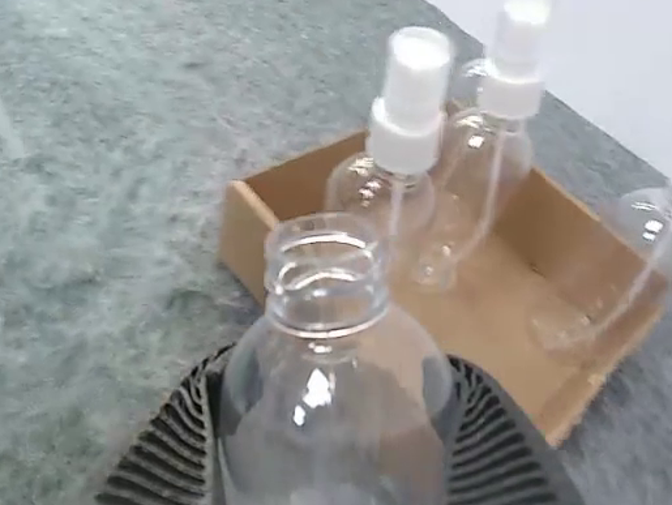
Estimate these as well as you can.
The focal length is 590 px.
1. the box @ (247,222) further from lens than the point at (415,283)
no
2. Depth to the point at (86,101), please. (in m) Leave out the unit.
0.38
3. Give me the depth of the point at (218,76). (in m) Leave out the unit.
0.44
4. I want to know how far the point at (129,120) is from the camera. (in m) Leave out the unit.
0.38
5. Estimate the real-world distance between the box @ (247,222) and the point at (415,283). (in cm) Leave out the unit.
12
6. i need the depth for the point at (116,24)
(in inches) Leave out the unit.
17
